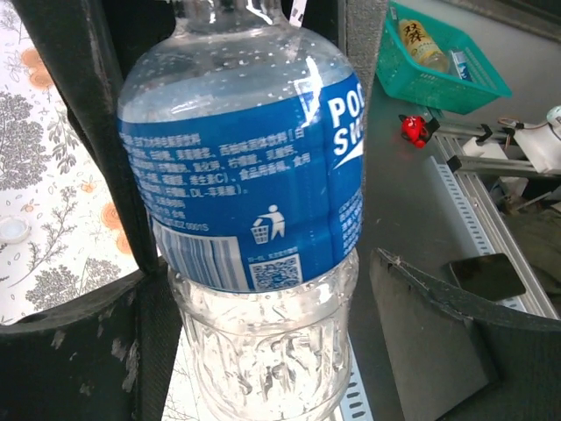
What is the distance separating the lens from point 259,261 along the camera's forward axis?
8.0 centimetres

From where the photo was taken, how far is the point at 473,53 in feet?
2.856

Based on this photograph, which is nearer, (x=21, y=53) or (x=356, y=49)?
(x=356, y=49)

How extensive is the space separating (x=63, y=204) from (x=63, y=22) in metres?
0.385

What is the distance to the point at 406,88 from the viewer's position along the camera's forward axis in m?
0.736

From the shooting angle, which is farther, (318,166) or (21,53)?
(21,53)

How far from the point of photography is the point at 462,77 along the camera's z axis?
816 millimetres

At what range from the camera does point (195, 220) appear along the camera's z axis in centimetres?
7.7

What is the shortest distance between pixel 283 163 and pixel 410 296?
61 millimetres

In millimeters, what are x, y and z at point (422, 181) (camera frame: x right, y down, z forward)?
(284, -59, 666)

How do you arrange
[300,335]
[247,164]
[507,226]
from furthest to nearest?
[507,226] > [300,335] > [247,164]

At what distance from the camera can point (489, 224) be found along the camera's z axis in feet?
2.193

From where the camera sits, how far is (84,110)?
88 millimetres

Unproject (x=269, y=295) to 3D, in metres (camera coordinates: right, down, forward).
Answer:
(-0.002, 0.022, 0.088)

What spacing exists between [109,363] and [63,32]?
79mm

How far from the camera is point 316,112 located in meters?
0.071

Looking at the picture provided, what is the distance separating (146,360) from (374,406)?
41.1cm
